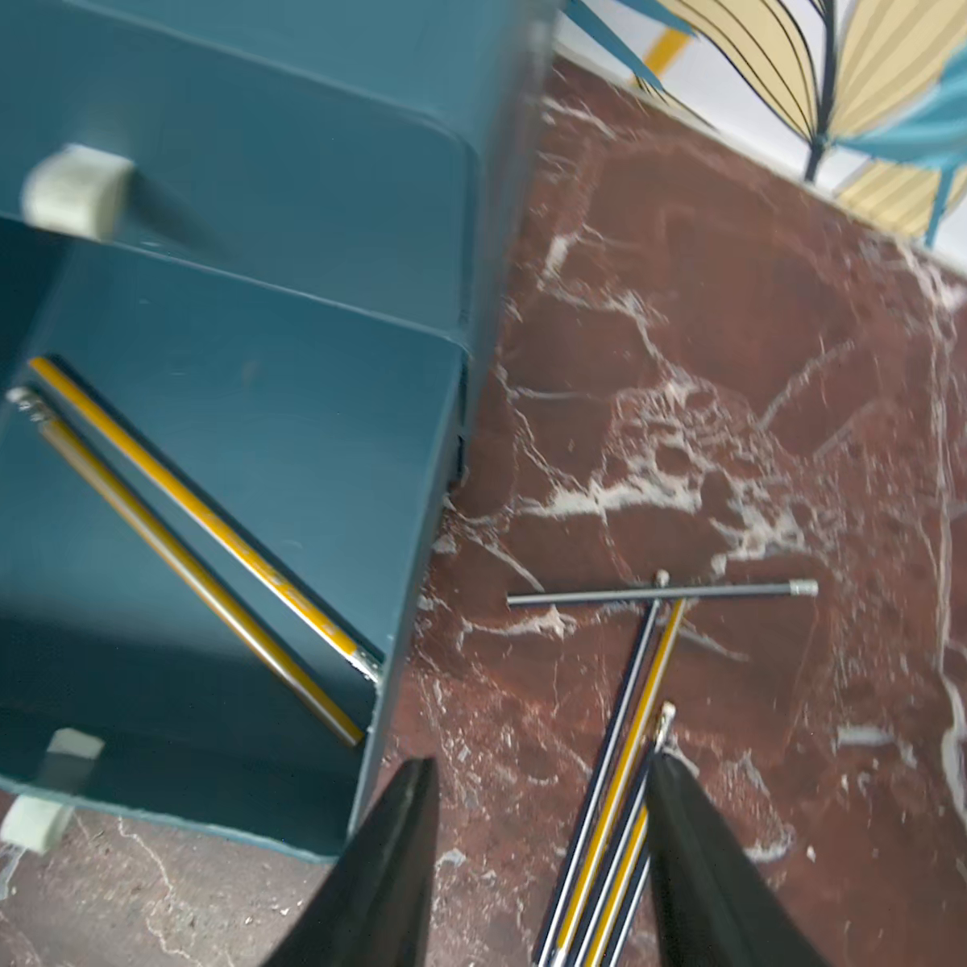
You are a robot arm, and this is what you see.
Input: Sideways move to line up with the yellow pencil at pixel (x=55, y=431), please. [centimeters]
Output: Looks like 19.4 cm left.
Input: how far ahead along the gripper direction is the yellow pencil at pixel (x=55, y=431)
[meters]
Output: 0.136 m forward.
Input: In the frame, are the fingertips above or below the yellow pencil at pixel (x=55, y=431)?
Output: In the frame, the fingertips are below the yellow pencil at pixel (x=55, y=431).
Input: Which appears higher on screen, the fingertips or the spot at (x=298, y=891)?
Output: In the picture, the fingertips appear higher than the spot at (x=298, y=891).
